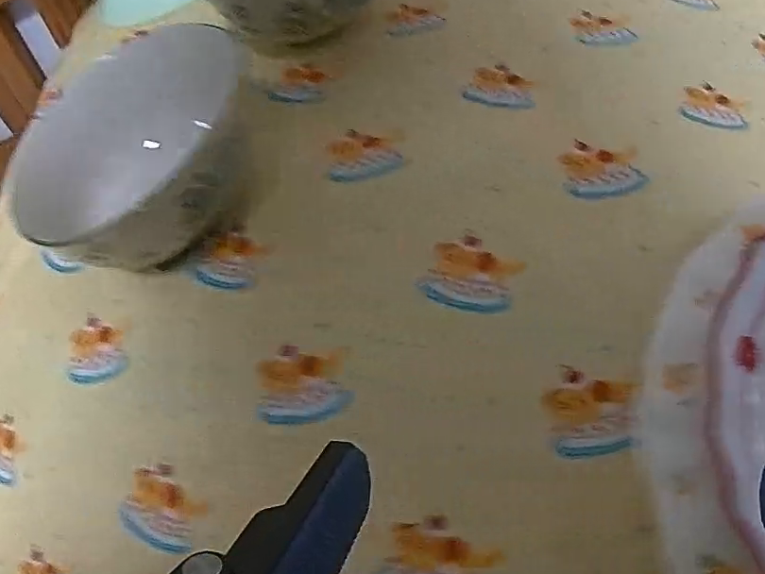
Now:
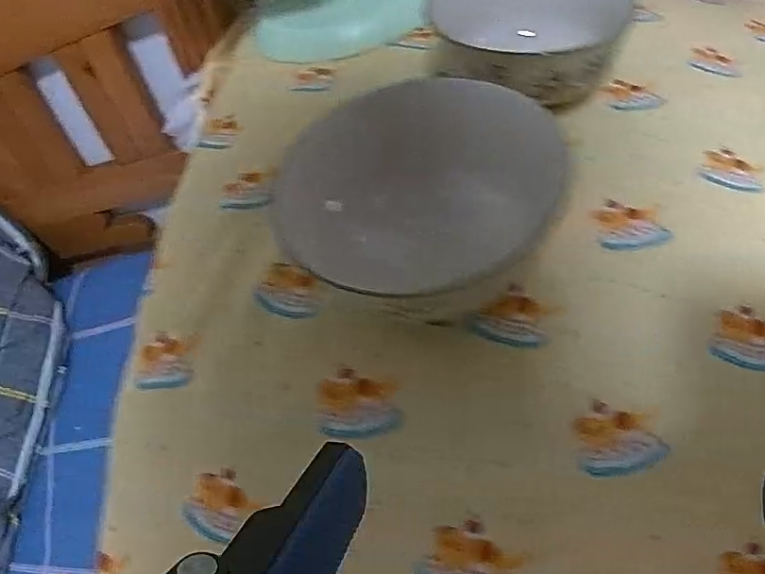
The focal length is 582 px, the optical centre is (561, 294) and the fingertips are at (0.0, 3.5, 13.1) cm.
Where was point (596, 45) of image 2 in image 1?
out of view
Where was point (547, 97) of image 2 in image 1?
[303, 31]
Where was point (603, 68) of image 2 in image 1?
out of view
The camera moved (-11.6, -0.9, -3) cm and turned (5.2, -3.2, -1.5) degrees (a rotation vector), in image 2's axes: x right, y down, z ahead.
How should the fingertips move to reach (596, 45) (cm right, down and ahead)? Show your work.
Match in image 1: out of view, so can't triangulate
Depth ≈ 28.9 cm
Right of the camera ≈ 1.8 cm
Down from the camera ≈ -13.2 cm
Offset = (right, down, depth) - fingertips = (1.8, -13.2, 28.9) - (0.0, 3.5, 13.1) = (1.8, -16.7, 15.8) cm
Would closing now pinch that exact spot? no
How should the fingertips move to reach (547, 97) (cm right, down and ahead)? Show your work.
Match in image 1: (303, 31)
Lens distortion: too large to triangulate
Depth ≈ 32.2 cm
Right of the camera ≈ -0.8 cm
Down from the camera ≈ -11.4 cm
Offset = (right, down, depth) - fingertips = (-0.8, -11.4, 32.2) - (0.0, 3.5, 13.1) = (-0.8, -14.9, 19.1) cm
Would closing now pinch that exact spot? no
